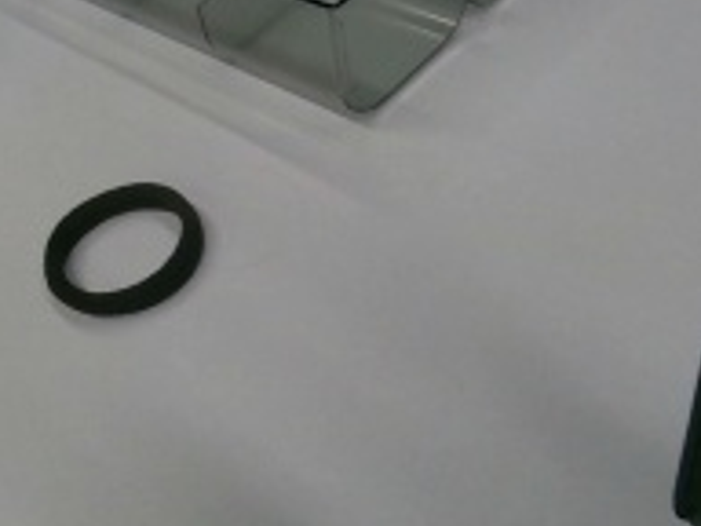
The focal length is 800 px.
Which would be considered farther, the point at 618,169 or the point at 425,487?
the point at 618,169

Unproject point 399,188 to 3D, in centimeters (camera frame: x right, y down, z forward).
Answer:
(1.3, -2.1, 23.1)

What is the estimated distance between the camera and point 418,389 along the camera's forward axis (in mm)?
191

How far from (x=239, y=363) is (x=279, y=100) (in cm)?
10.0

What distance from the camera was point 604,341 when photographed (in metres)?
0.194

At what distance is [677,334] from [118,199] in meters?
0.153

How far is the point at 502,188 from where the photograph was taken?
22.6 cm

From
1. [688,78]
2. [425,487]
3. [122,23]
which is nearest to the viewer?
[425,487]

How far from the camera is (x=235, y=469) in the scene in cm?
18.2

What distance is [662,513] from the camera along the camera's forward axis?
16.8 cm

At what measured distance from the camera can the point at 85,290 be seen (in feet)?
0.724

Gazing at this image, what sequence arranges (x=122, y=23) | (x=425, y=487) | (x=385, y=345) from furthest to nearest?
(x=122, y=23) > (x=385, y=345) > (x=425, y=487)

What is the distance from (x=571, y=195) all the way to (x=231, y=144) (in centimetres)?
10.1

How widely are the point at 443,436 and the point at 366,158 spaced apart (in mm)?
91

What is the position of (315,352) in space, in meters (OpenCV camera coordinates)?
(-0.009, 0.023, 0.200)

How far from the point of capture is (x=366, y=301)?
0.208 metres

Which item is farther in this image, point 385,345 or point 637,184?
point 637,184

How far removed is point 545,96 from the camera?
0.247 meters

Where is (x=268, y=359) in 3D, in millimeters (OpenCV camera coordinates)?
(-21, 25, 200)

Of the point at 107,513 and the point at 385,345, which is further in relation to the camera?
the point at 385,345

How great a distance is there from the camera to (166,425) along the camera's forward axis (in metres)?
0.191

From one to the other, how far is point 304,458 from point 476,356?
47 millimetres

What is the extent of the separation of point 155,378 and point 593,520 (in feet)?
0.348
